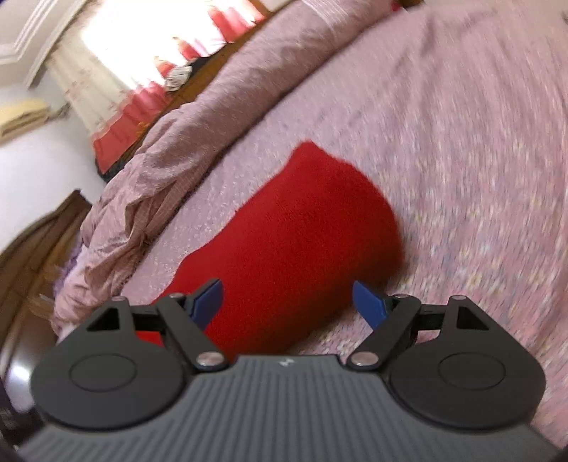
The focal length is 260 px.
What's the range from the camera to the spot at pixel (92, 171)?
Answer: 2.122 m
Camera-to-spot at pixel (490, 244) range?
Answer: 0.130 m
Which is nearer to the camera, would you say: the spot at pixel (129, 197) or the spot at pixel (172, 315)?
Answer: the spot at pixel (172, 315)
